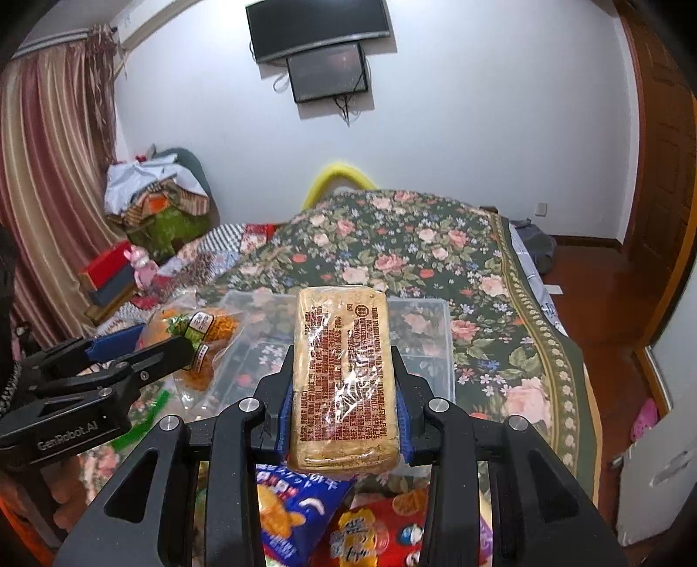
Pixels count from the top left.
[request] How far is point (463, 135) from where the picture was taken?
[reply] ~117.0 cm.
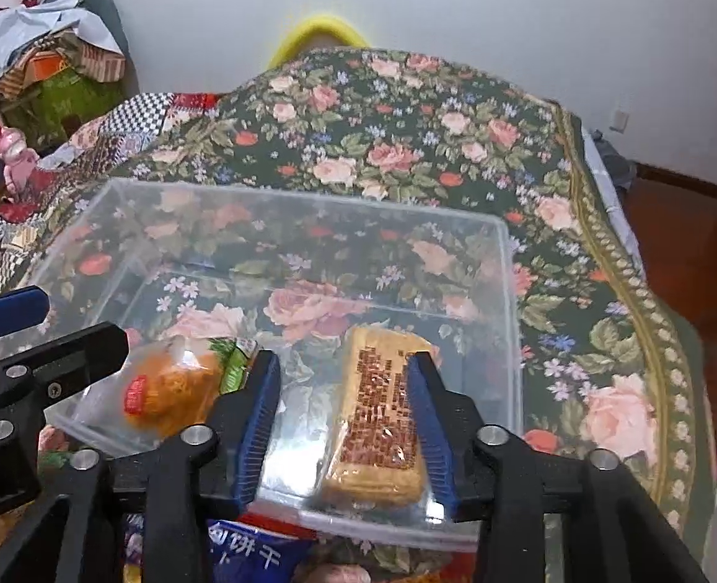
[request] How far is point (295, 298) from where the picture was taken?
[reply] ~25.0 cm.
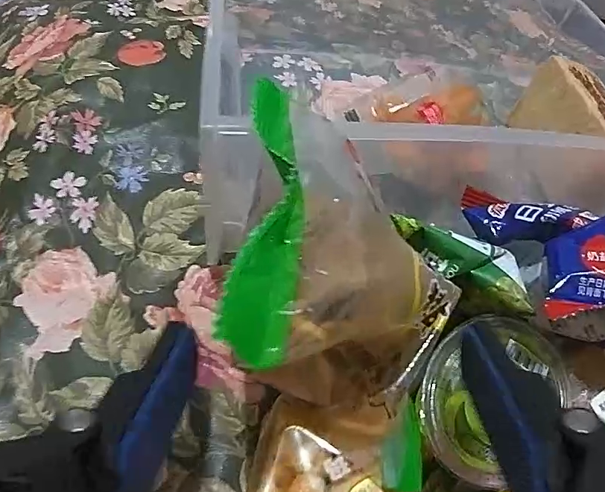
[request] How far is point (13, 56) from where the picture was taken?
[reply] ~23.8 cm.
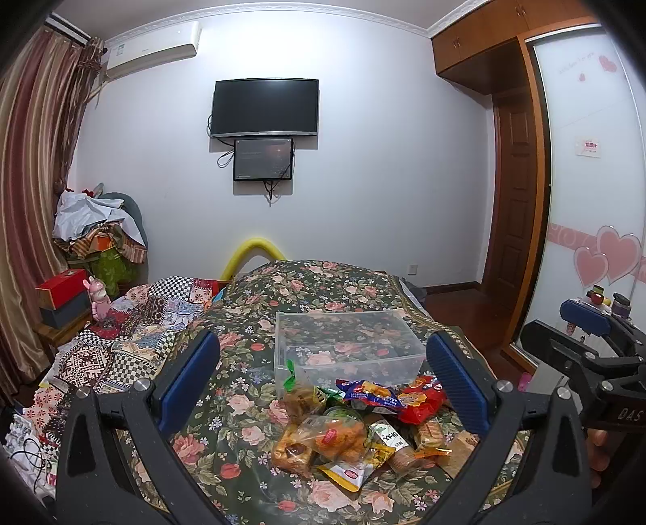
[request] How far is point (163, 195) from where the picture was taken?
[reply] ~146.1 cm.
